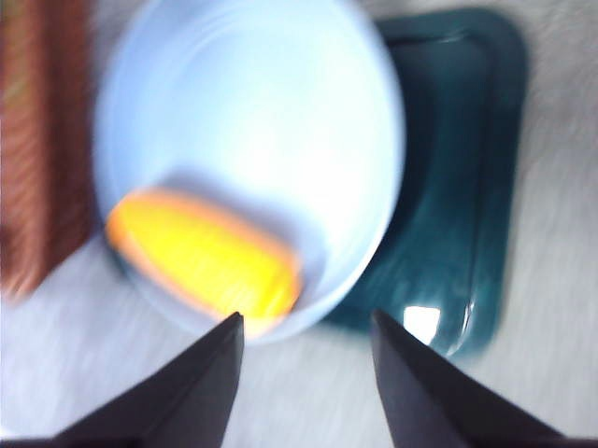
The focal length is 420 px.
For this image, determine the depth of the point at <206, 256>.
The camera is 22.0 centimeters from the point at <206, 256>.
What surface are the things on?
A plain grey surface
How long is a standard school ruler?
About 30 centimetres
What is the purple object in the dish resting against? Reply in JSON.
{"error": "the object in the dish is yellow-orange, not purple", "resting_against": "the inside of the pale dish"}
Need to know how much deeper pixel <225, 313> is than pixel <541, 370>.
Estimated 3.4 centimeters.
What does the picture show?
A blurry view past two dark gripper fingers shows a yellow-orange object in a pale round dish, which overlaps a dark green tray, with a reddish-brown object at the left.
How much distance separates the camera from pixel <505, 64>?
Depth: 18.0 centimeters.
